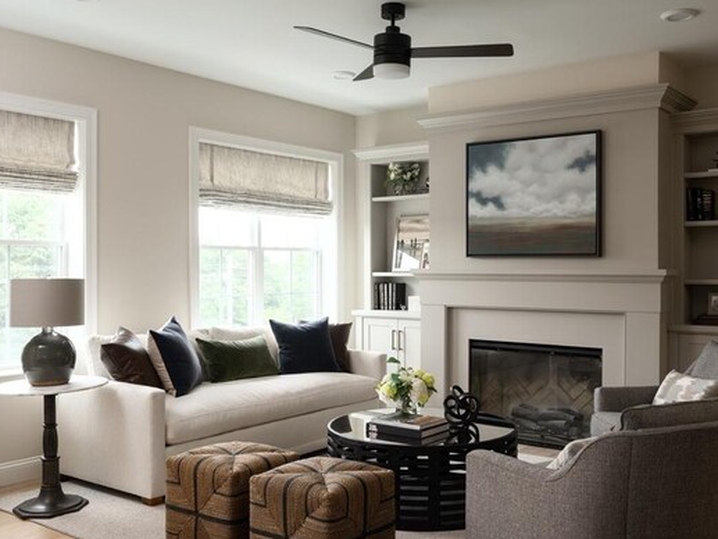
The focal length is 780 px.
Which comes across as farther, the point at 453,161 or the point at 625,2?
the point at 453,161

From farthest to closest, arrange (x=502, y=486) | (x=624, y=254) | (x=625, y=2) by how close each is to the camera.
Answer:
(x=624, y=254)
(x=625, y=2)
(x=502, y=486)

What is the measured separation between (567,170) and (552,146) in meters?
0.20

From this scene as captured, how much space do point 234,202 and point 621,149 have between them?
290 cm

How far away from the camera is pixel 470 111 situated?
18.8ft

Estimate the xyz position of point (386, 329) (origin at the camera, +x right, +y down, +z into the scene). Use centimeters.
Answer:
(24, 53, 681)

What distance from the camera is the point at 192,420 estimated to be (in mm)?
4362

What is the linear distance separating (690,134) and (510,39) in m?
1.48

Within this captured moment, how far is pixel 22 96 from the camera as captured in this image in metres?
4.73

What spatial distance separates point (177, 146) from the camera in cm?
566

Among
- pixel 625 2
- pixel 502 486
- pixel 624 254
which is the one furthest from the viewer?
pixel 624 254

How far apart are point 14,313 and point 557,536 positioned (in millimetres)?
2860

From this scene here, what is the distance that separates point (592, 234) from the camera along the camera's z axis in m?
5.24

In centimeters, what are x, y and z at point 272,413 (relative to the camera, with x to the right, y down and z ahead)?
(-53, 89, 486)

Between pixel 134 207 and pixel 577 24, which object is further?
pixel 134 207

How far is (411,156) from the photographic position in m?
6.75

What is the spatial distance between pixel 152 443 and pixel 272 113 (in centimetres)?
318

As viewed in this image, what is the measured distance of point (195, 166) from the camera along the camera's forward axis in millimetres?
5778

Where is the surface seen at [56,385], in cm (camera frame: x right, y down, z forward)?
(-158, 61, 415)

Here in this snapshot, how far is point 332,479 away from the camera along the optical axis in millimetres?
3096

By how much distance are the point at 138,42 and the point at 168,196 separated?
1.12 meters

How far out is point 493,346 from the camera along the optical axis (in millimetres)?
5817

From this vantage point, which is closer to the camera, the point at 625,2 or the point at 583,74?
the point at 625,2
